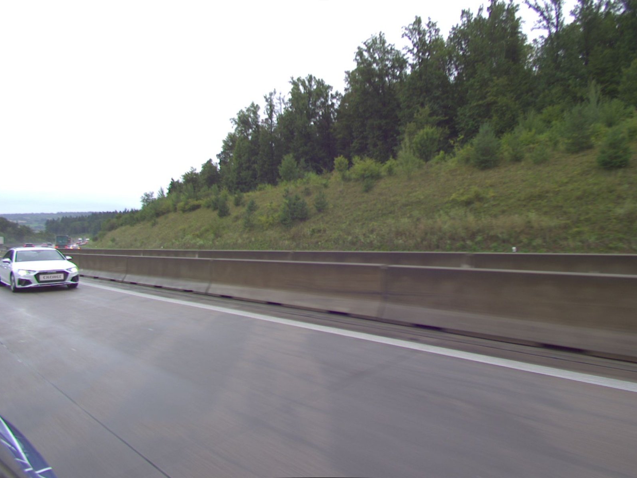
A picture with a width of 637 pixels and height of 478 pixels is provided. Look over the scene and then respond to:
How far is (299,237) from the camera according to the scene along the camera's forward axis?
44.5 metres

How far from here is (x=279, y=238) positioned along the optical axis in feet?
155

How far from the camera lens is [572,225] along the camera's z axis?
85.8 feet

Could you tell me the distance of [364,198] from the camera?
46.0 metres

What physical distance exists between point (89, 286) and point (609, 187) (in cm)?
3231

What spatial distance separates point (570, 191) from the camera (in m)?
29.5

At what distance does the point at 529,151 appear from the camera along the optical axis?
128 feet

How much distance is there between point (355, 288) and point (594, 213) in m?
25.9

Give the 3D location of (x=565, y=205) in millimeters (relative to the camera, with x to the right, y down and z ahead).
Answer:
(17873, -2336, 28332)

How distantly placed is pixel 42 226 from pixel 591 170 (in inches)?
1407

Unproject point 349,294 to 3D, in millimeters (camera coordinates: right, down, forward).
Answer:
(618, 1086, 7950)

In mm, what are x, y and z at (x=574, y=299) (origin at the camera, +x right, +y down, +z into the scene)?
(3449, 797, 5286)

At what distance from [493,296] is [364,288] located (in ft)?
8.04

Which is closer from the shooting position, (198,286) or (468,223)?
(198,286)

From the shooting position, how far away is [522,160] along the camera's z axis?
37105 mm

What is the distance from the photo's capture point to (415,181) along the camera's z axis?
44168 mm

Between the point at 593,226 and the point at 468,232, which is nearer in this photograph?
the point at 593,226

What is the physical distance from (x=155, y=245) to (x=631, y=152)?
70340 mm

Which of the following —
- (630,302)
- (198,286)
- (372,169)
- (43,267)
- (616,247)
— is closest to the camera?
(630,302)

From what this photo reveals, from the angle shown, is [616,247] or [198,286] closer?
[198,286]

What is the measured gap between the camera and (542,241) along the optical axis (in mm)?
26126

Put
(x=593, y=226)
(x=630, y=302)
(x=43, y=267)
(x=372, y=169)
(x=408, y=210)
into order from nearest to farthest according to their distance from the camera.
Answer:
1. (x=630, y=302)
2. (x=43, y=267)
3. (x=593, y=226)
4. (x=408, y=210)
5. (x=372, y=169)

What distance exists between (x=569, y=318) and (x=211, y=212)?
245 feet
